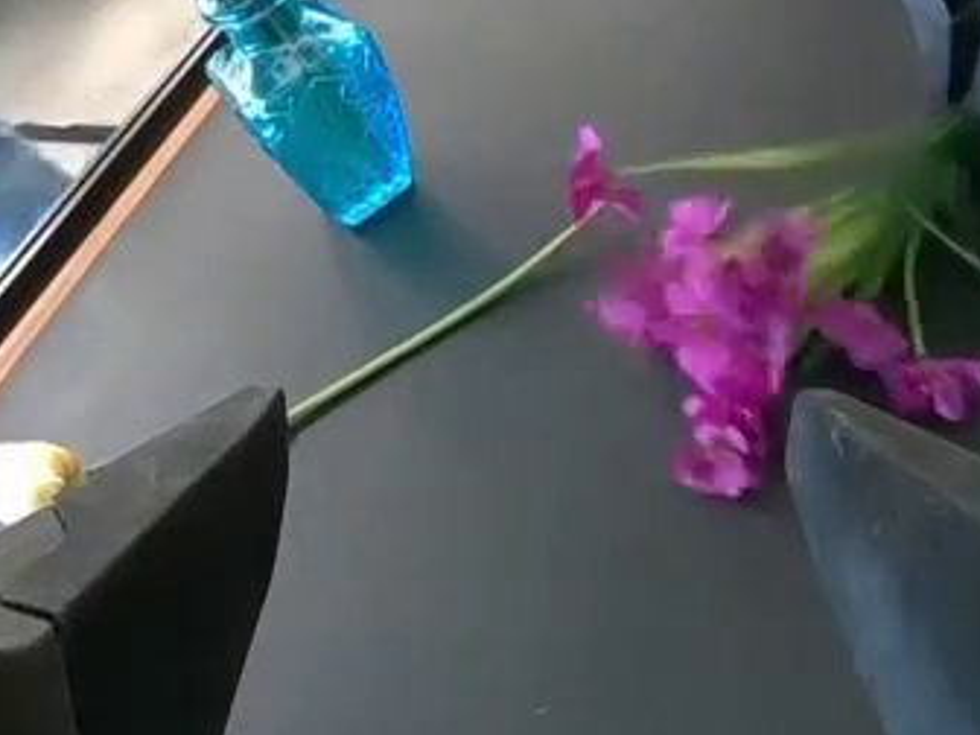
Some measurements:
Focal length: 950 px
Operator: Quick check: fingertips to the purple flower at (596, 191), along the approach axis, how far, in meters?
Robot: 0.328m
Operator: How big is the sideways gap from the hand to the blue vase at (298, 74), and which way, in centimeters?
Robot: Left: 8.6cm
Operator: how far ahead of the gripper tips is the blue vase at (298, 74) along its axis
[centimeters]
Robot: 33.3cm
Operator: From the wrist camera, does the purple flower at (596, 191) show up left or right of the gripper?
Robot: Right
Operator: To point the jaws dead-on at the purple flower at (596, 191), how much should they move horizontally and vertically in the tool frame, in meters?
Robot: Right: 0.049m / down: 0.057m
